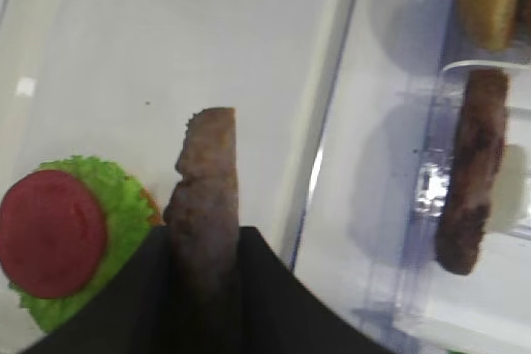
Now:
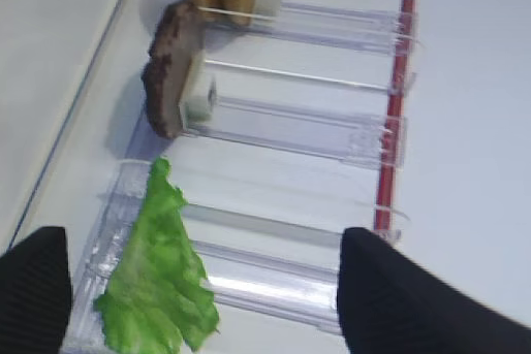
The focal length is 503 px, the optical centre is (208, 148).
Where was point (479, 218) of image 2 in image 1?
out of view
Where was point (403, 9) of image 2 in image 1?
out of view
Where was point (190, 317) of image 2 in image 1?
out of view
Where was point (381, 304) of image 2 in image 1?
on the gripper
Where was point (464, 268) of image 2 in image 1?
out of view
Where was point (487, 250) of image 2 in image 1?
out of view
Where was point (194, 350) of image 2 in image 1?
out of view
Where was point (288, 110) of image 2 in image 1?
out of view
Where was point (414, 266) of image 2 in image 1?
on the gripper
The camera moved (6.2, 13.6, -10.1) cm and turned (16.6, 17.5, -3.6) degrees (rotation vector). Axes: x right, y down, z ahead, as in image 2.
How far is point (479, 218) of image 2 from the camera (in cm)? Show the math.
Match in image 1: out of view, so can't triangulate
Estimated depth: about 32.9 cm
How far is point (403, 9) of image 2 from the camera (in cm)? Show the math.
Match in image 1: out of view, so can't triangulate
Estimated depth: about 40.9 cm
